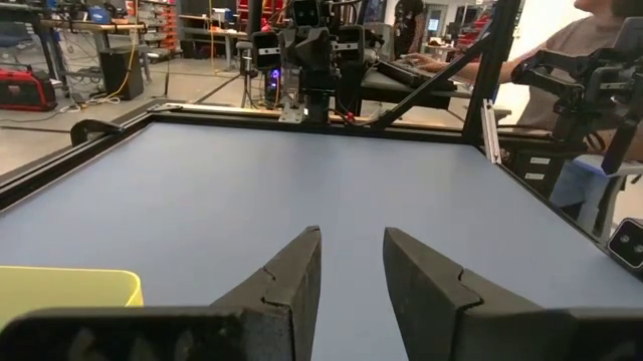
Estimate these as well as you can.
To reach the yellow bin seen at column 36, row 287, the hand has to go left.
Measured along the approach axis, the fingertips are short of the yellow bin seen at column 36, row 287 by 100 millimetres.
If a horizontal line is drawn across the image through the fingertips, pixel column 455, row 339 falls below it.
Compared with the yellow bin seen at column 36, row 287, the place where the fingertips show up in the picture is higher.
